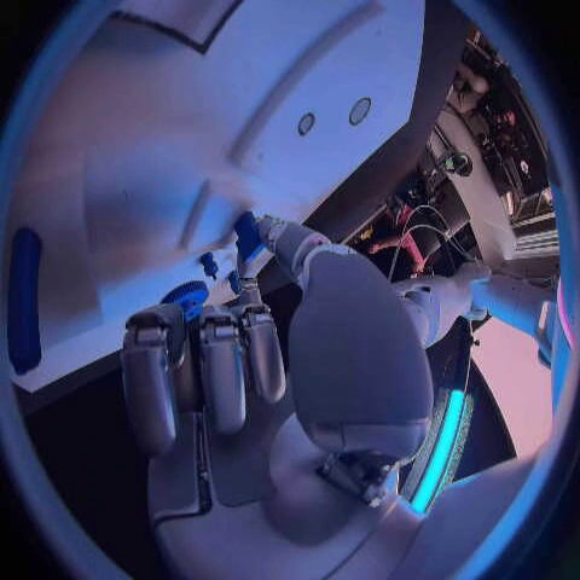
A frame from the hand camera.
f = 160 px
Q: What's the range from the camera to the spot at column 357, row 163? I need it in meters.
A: 0.159 meters.
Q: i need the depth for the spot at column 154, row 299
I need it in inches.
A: 5.3 inches.
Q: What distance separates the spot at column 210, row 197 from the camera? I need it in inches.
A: 3.4 inches.
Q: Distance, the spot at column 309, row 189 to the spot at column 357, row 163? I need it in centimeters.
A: 7.0 centimeters.
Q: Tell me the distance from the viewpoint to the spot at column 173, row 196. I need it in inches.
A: 2.9 inches.
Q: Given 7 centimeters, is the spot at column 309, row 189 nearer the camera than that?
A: Nope.
